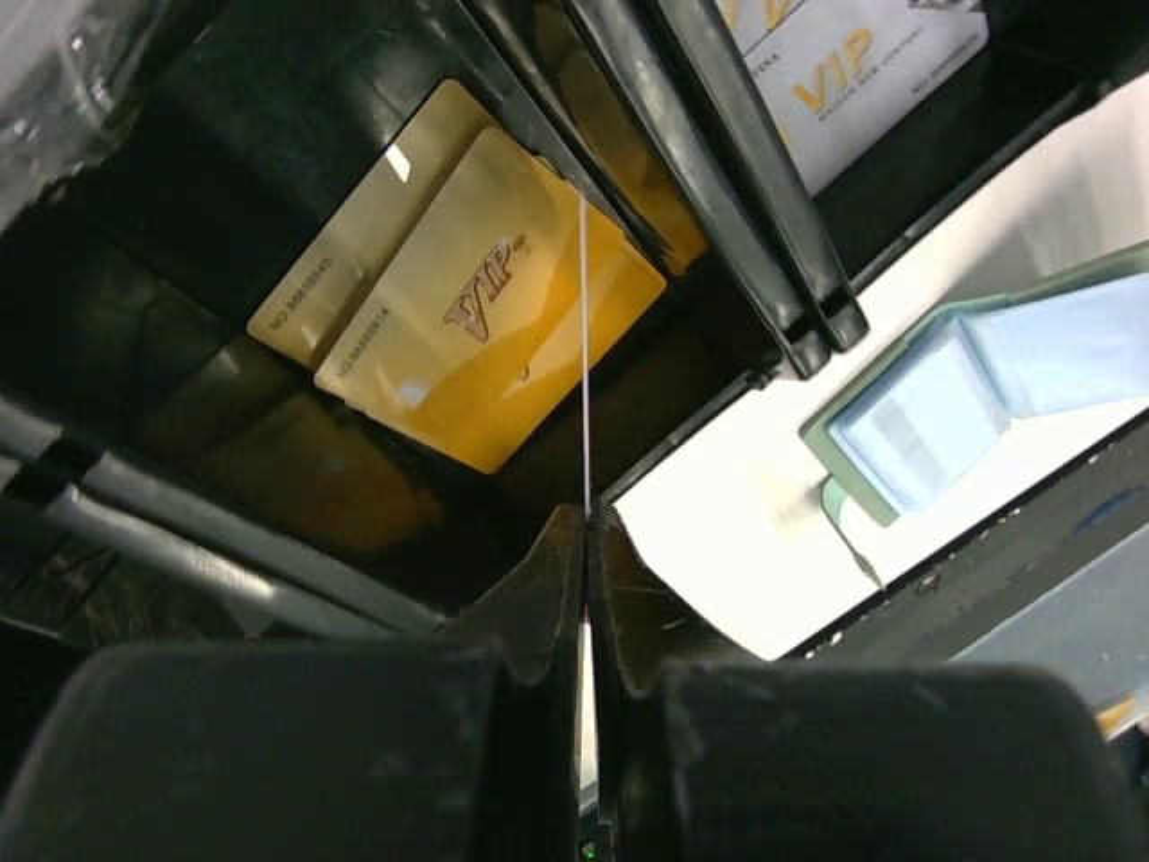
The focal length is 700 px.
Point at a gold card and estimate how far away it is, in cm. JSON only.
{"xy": [320, 291], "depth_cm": 18.7}
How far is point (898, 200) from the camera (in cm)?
20.6
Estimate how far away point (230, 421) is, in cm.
15.8
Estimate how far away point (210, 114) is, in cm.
15.8
